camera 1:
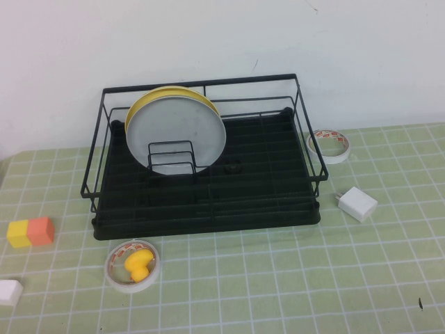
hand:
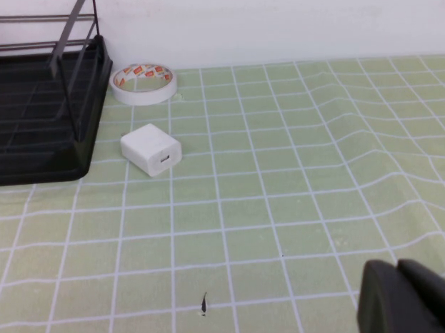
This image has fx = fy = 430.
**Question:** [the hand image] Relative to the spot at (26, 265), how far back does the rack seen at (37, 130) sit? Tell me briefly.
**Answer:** Estimated 113 mm.

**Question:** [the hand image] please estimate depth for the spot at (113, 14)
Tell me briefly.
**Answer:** Looks like 633 mm.

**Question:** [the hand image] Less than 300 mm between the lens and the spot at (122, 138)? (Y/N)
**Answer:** N

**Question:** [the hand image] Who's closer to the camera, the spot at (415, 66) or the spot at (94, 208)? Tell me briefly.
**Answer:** the spot at (94, 208)

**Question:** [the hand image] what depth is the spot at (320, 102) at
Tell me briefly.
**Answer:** Estimated at 590 mm.

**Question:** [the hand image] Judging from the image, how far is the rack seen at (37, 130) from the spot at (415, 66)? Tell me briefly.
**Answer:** Approximately 544 mm.

